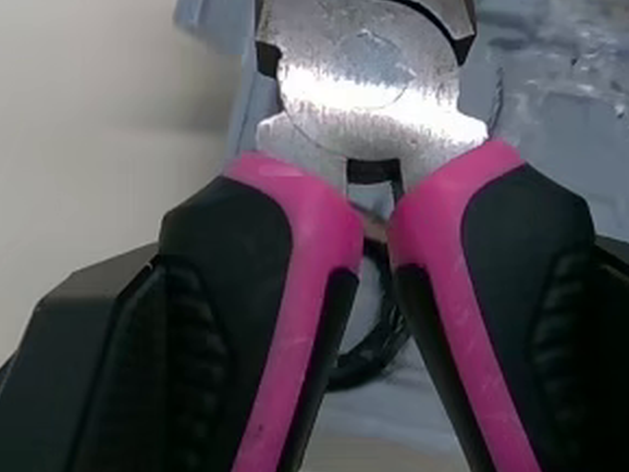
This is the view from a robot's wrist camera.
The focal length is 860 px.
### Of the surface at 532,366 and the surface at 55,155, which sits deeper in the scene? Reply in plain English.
The surface at 55,155 is the farther one.

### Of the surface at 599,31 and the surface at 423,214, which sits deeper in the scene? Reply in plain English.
The surface at 599,31 is the farther one.

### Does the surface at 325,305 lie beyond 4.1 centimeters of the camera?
yes

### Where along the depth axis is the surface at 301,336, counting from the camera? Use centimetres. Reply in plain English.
It's roughly 8.6 centimeters from the lens.

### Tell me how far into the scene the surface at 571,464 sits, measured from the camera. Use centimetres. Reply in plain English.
Around 7.8 centimeters.

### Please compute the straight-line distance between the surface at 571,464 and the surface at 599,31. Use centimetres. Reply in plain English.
Approximately 18.2 centimeters.

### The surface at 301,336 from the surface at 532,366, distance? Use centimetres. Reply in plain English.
I get 2.3 centimeters.

